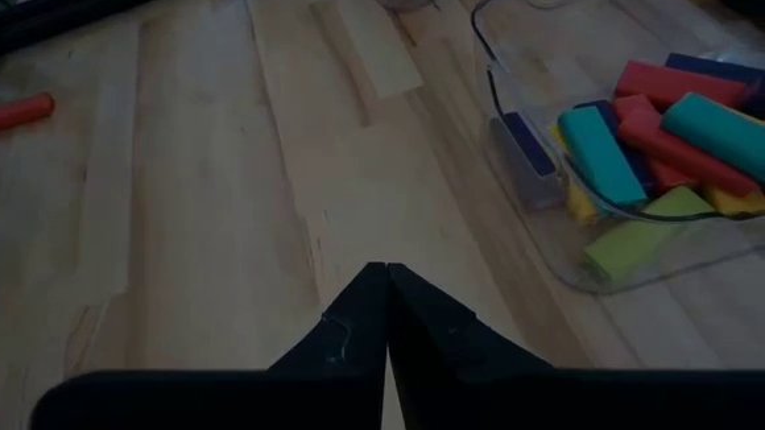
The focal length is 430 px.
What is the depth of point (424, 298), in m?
0.083
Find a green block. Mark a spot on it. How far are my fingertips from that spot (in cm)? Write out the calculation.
Where the fingertips would meet: pixel (390, 281), depth ≈ 10.9 cm
Green block: pixel (590, 140), depth ≈ 26.9 cm
Forward = object depth − fingertip depth = 26.9 − 10.9 = 16.0 cm
Right of the fingertips ≈ 14.2 cm
Down from the fingertips ≈ -6.1 cm
Distance = √(forward² + right² + down²) = √(16.0² + 14.2² + (-6.1)²) = 22.2 cm
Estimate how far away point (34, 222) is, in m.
0.377
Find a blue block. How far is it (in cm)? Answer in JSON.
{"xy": [637, 160], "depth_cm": 27.1}
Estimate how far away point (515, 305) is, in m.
0.257
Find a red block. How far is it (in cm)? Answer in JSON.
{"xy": [664, 83], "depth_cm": 29.1}
